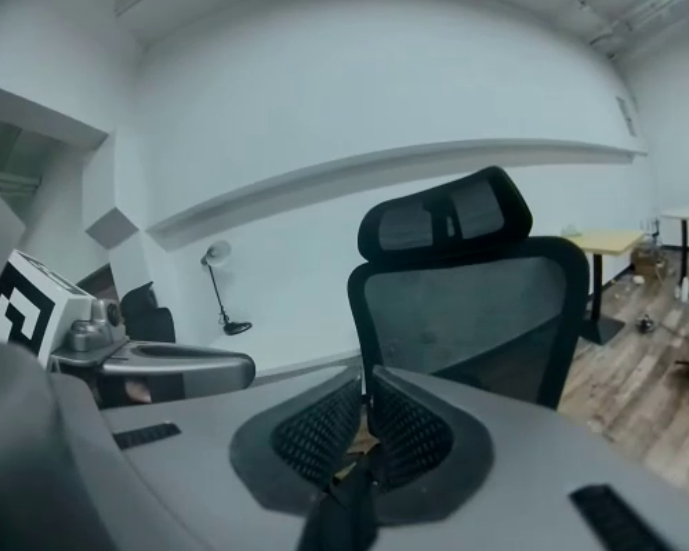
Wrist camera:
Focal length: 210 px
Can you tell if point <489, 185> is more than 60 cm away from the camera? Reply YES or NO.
NO
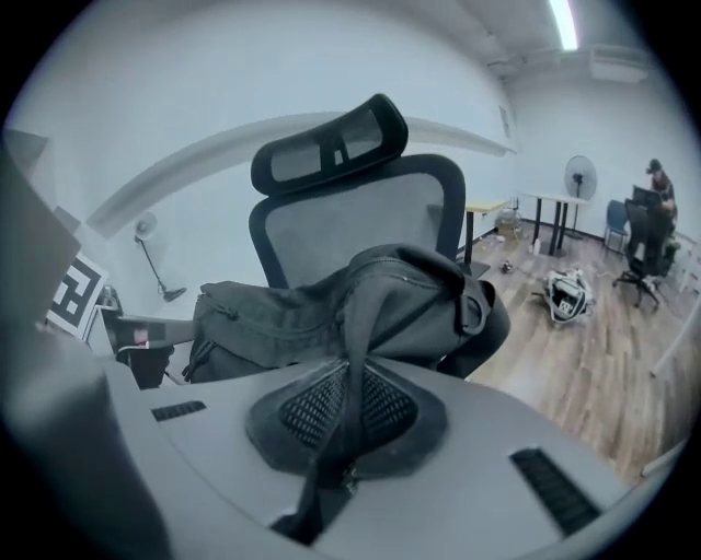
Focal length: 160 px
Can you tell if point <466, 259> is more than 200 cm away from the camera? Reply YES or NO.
NO
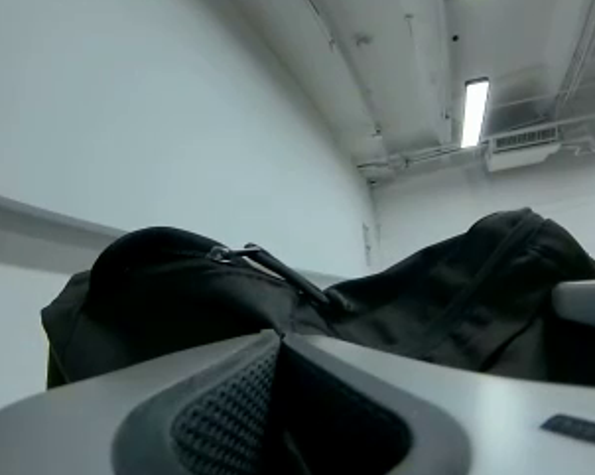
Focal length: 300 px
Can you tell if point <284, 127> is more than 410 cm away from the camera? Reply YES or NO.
NO
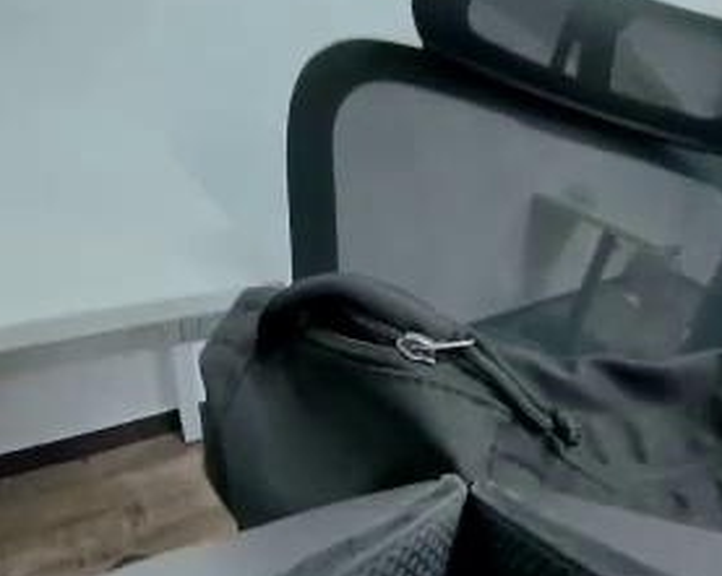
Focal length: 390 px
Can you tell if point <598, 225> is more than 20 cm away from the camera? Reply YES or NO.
YES
